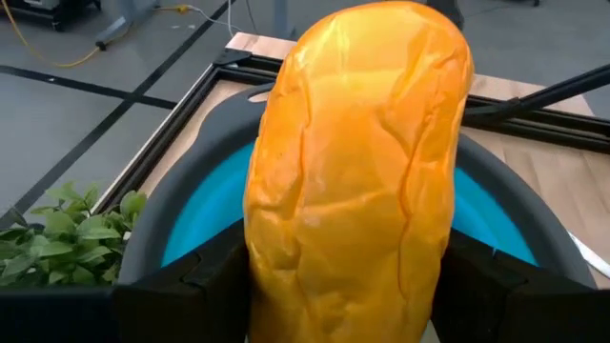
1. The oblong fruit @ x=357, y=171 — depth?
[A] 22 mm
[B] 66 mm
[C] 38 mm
B
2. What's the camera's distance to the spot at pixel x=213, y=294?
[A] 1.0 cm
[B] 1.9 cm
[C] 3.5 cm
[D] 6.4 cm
D
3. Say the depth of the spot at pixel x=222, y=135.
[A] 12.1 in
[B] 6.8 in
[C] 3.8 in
B
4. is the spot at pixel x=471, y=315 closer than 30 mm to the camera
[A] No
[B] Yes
A
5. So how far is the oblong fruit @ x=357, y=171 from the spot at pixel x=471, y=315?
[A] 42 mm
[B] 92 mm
A
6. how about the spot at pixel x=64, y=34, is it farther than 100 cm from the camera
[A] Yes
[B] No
A
